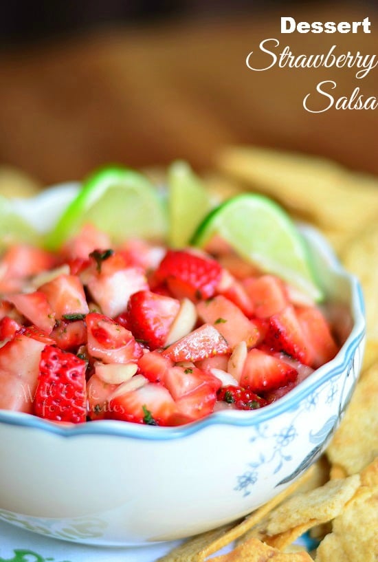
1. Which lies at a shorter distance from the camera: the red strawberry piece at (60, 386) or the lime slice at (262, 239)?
the red strawberry piece
